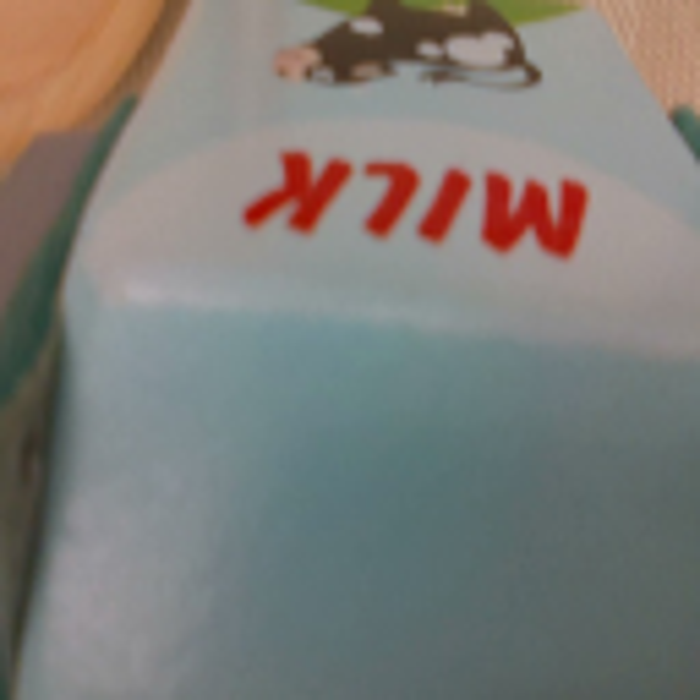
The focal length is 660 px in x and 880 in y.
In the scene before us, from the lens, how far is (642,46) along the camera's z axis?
149 millimetres

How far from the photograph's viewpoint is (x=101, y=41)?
148 mm

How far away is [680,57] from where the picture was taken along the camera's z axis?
0.15 m

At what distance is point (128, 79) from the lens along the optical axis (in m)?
0.15

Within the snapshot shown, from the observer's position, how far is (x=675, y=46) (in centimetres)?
14.9

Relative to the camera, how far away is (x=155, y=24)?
147 millimetres

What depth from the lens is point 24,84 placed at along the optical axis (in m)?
0.16
